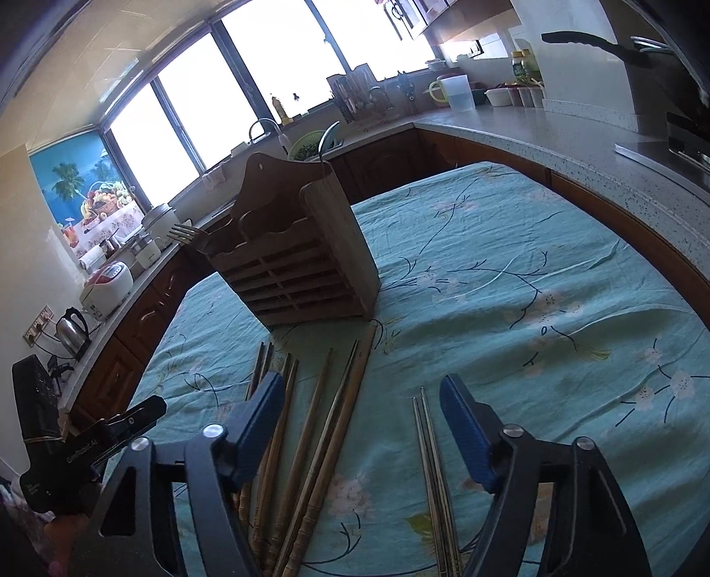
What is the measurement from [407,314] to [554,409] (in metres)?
0.143

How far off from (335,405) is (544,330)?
16.0 centimetres

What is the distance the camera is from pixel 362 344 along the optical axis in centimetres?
23.0

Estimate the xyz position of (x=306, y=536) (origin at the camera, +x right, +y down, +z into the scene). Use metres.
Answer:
(-0.033, 0.142, 0.120)

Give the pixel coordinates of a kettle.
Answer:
(71, 331)

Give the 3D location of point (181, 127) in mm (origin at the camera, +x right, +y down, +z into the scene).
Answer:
(-1495, -1477, 1556)

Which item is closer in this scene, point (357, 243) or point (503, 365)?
point (503, 365)

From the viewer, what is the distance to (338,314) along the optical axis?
25.5 cm

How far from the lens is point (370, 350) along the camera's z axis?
22.1 cm

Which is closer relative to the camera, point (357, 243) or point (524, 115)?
point (357, 243)

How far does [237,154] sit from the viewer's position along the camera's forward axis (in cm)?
173.9

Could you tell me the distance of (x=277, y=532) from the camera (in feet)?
0.413

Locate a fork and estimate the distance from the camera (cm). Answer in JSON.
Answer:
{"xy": [184, 233], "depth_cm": 23.2}

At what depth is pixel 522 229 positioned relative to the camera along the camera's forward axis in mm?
249

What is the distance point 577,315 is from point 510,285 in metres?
0.065

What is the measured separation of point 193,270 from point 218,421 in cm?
149.3

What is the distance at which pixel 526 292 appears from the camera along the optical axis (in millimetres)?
190

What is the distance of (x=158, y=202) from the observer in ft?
6.177
